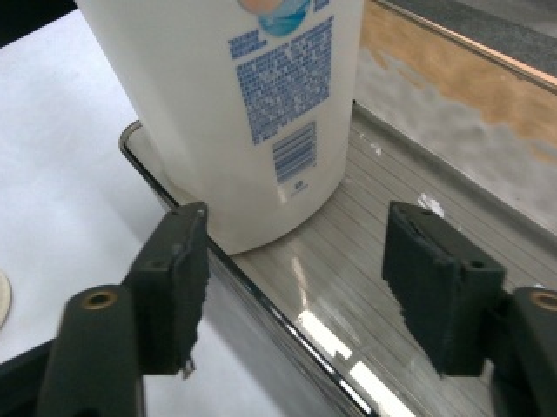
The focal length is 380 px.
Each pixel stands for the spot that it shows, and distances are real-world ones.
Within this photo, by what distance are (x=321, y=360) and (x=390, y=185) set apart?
0.144 meters

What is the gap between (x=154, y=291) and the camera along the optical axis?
2.78 inches

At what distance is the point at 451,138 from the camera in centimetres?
22.2

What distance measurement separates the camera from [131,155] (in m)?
0.158

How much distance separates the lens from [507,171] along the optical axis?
0.677 ft

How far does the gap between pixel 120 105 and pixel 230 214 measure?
170 mm

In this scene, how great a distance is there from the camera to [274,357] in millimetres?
185

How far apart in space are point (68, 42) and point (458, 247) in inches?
14.50

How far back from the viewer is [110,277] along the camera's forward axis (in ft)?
0.695

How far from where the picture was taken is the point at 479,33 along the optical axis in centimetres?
126.2

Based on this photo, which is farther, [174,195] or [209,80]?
[174,195]

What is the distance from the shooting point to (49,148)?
10.42 inches

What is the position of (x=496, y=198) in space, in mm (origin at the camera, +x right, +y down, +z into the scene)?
(125, -5, 220)

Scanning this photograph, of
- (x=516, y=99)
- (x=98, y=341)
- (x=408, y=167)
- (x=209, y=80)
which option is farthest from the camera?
(x=408, y=167)

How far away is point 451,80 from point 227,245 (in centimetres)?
14.4

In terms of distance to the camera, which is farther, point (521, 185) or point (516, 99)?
point (521, 185)

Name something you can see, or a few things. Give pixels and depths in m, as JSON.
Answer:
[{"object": "metal tray", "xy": [357, 240], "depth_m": 0.213}, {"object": "white bottle", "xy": [244, 105], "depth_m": 0.126}]

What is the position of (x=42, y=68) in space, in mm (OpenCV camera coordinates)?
(-200, -119, 311)
